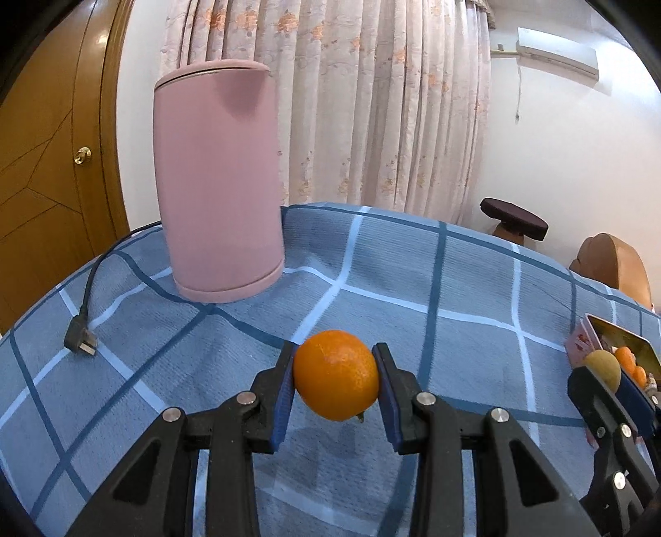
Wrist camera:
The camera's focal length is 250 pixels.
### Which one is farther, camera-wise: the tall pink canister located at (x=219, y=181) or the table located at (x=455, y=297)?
table

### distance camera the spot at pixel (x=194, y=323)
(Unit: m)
0.207

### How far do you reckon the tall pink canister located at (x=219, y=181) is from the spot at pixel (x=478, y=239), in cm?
28.8

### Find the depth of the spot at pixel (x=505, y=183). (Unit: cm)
187.4

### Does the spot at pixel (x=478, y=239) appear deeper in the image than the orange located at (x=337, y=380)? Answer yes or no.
yes

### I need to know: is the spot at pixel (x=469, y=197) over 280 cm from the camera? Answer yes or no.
no

